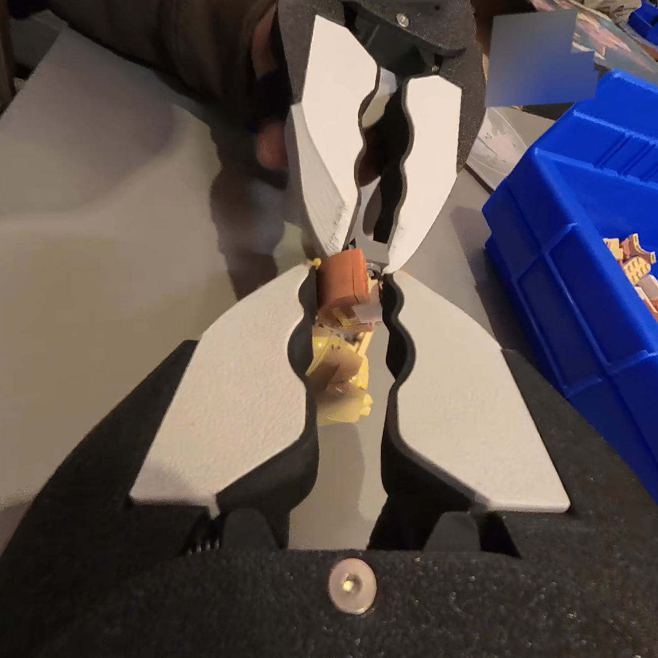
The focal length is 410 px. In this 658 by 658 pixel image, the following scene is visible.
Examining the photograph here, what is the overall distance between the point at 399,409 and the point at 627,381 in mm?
159

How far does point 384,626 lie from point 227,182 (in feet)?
0.80

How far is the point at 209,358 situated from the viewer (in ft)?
0.30

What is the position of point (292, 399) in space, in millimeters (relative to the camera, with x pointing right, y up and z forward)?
(-7, -13, 82)

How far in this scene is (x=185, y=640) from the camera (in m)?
0.05

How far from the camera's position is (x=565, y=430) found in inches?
2.93

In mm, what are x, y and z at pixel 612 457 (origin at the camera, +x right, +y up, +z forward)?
(49, -22, 70)

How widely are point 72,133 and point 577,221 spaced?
0.914 ft

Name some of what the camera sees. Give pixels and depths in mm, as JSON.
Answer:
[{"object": "small brick model", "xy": [342, 288], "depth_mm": 124}, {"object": "grey table", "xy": [50, 235], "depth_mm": 192}]

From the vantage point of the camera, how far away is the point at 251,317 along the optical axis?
10.4cm

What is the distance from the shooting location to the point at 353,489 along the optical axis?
6.99 inches

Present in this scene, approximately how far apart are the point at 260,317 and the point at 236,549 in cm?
5.6

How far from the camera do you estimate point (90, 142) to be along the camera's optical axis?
0.747 ft

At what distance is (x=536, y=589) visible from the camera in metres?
0.05

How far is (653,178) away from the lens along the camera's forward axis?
0.874 feet
